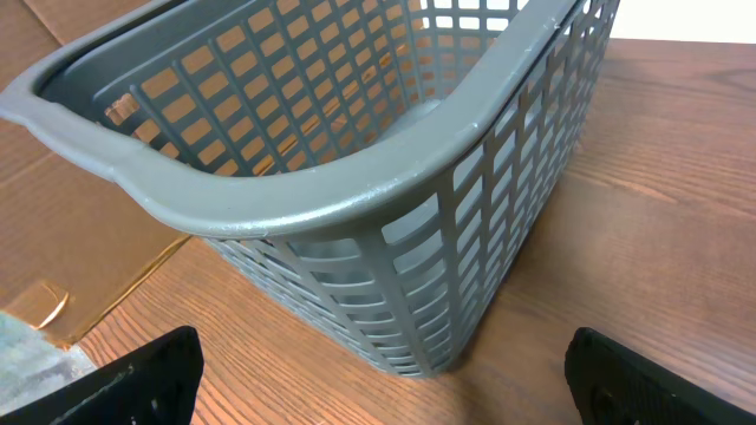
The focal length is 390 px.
Q: Aligning with the grey plastic lattice basket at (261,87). Lateral correction? Vertical correction?
A: left by 11.4 centimeters, up by 1.9 centimeters
Q: How far is it, along the gripper's heading, from the fingertips to the grey plastic lattice basket?
A: 30.9 centimeters
